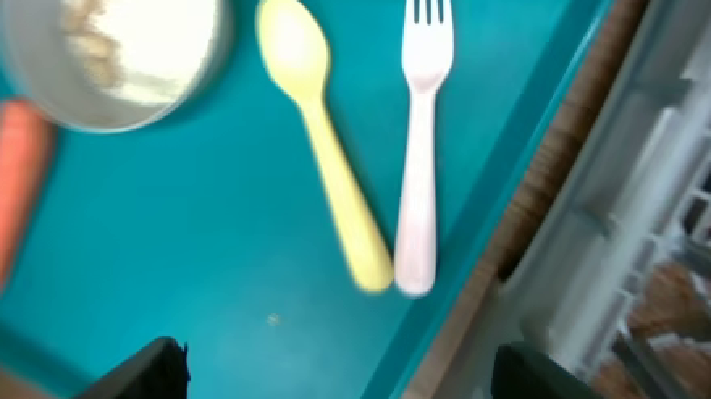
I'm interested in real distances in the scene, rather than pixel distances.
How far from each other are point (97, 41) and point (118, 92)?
0.099 feet

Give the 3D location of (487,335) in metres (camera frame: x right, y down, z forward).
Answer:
(0.061, 0.063, 0.250)

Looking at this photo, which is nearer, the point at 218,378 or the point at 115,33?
the point at 115,33

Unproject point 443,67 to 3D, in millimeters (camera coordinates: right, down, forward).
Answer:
(42, -64, 251)

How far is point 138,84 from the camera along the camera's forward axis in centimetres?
28.2

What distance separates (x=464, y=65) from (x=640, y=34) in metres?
0.076

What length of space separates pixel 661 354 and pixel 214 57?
10.33 inches

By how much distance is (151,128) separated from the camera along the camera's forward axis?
290 millimetres

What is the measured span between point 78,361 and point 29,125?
149 millimetres

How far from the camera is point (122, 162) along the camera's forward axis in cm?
29.7

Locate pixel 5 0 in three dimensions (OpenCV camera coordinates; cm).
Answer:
(-17.3, -9.8, 24.7)

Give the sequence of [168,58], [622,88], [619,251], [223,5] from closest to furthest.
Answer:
[619,251] → [622,88] → [223,5] → [168,58]

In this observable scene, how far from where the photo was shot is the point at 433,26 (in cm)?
24.9

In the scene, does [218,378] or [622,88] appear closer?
[622,88]

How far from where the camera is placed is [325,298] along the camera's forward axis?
28.9 cm

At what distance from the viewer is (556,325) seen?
19.1 cm

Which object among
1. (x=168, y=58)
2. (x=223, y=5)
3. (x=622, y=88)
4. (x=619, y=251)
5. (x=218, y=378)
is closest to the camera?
(x=619, y=251)

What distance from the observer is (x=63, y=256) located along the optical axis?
0.314m

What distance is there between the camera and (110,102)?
279 millimetres

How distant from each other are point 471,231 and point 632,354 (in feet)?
0.315

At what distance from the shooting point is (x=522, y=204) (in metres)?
0.263

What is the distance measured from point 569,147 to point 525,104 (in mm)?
30

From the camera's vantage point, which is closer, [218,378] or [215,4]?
[215,4]
